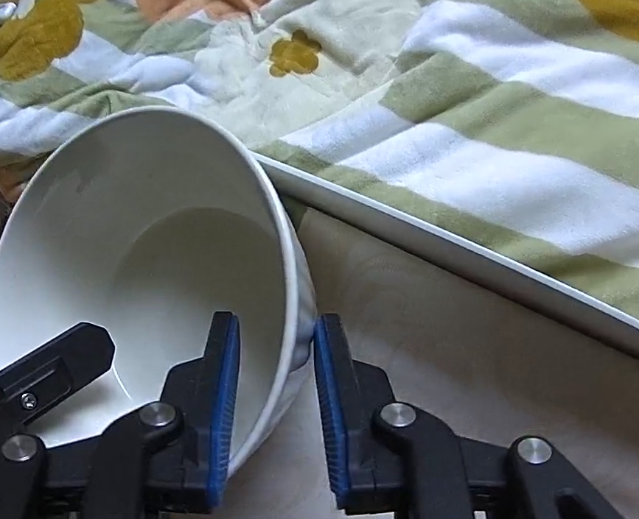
Q1. I want the one farther from the camera, the surface at column 137, row 245 or the surface at column 211, row 132.
A1. The surface at column 137, row 245

Q2. Is the surface at column 194, row 499 nearer to the camera than the surface at column 57, row 79, or the other way round?
A2. The surface at column 194, row 499

Q3. Hey, which is nearer the camera, the surface at column 225, row 51 or the surface at column 477, row 399?
A3. The surface at column 477, row 399

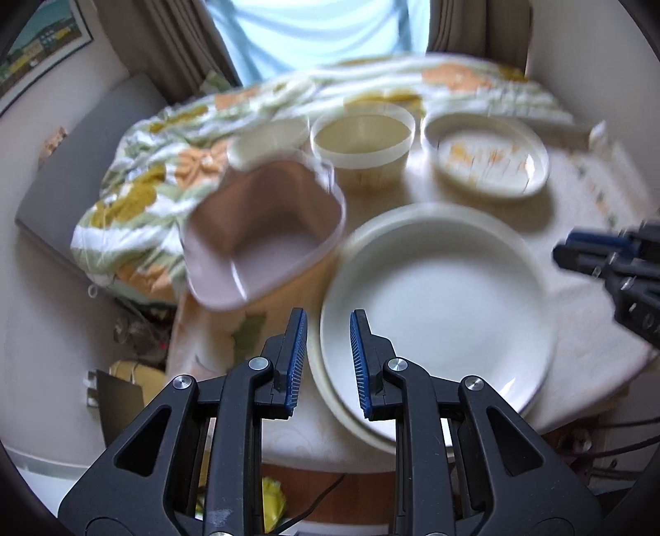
Q4. I want the one farther from the camera, the surface at column 265, row 145 or the surface at column 161, row 182.
A4. The surface at column 161, row 182

Q5. Is the surface at column 456, row 361 nearer to the camera than the surface at column 262, row 325, or the other way round?
A5. The surface at column 456, row 361

Q6. Hey, which is nearer the camera, the surface at column 393, row 234 or the surface at column 191, row 388?
A6. The surface at column 191, row 388

